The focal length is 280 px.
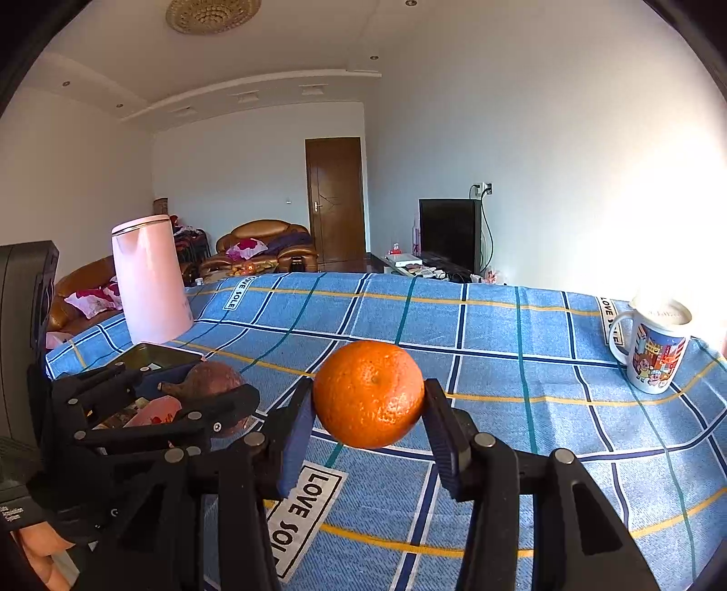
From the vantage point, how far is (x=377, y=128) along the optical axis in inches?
128.18

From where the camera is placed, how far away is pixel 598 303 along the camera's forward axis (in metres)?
0.31

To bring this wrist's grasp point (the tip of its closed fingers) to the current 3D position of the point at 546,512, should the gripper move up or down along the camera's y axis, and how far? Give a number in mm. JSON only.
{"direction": "down", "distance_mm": 16}

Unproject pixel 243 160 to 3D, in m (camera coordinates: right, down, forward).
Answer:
(-1.884, -2.345, 3.512)

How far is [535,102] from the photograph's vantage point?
878mm

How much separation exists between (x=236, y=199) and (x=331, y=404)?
4468 millimetres

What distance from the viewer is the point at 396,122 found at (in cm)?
259.4

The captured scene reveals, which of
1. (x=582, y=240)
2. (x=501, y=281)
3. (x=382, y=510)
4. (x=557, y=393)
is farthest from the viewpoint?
(x=501, y=281)

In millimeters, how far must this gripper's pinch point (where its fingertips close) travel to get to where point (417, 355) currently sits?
204

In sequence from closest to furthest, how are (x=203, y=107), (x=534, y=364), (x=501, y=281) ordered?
(x=534, y=364), (x=501, y=281), (x=203, y=107)

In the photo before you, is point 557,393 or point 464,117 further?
point 464,117

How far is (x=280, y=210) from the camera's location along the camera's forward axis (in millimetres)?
3967

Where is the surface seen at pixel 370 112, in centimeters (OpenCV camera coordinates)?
(4.9, -302.8, 341.0)

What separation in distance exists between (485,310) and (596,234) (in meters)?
0.97

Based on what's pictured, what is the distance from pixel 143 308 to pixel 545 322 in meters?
0.61

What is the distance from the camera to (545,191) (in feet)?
3.44

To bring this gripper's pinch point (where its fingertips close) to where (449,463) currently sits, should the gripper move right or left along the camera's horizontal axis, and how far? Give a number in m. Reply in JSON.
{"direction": "right", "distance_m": 0.023}

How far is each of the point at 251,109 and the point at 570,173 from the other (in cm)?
440.0

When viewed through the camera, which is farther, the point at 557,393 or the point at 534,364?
the point at 534,364

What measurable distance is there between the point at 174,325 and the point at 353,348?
17.37 inches

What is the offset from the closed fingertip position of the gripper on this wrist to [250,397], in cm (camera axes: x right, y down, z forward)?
(-6.7, 1.1, 1.4)

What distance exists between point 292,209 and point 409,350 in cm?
421.7

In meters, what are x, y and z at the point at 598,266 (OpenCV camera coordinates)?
(0.955, -0.193, 0.844)

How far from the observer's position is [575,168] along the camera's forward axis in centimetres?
82.8

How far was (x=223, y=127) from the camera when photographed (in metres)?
3.20

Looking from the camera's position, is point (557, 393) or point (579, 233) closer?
point (557, 393)

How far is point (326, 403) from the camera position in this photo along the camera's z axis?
4.02 inches
